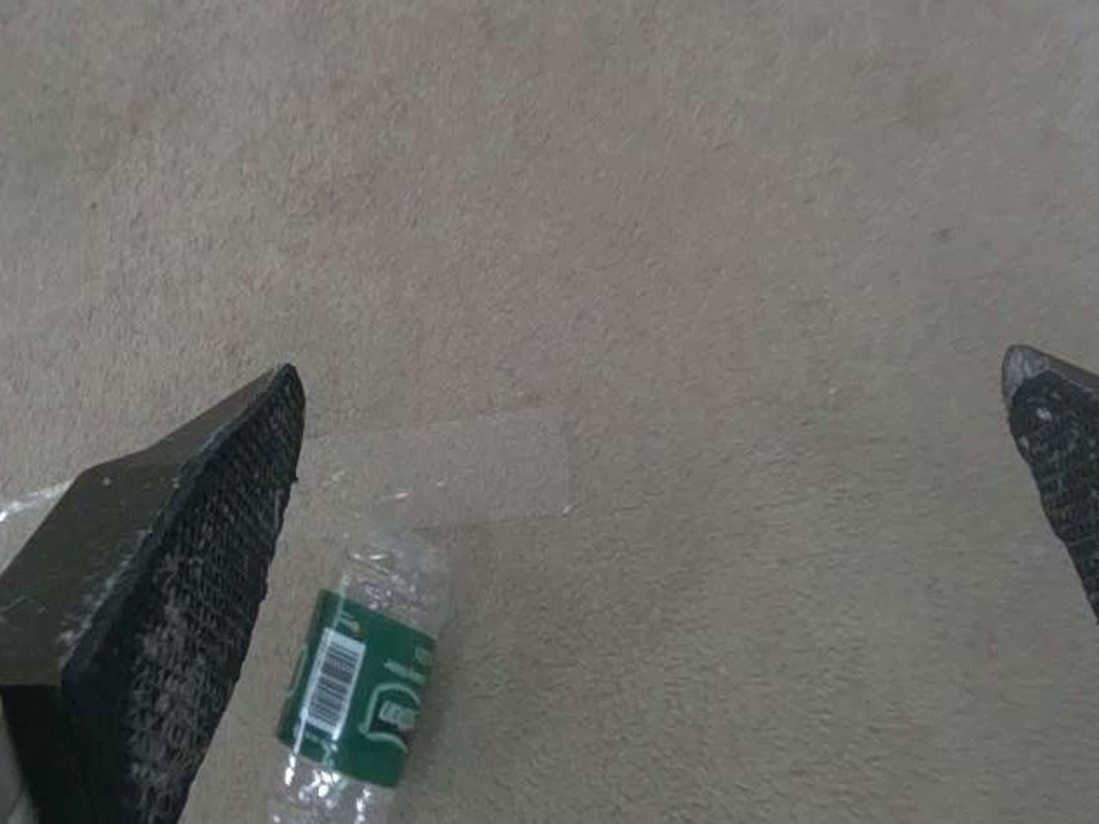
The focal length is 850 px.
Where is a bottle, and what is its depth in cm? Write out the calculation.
Pixel: (354, 715)
Opposite edges: (279, 720), (405, 755)
Size in pixels = √((405 − 279)² + (755 − 720)²) = 131 px
Real size ≈ 5.8 cm
Depth = focal length × real size ÷ size in pixels = 850 × 5.8 ÷ 131 = 37.6 cm
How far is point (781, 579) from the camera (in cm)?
37.8
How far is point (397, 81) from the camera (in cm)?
54.4
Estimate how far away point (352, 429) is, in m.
0.46
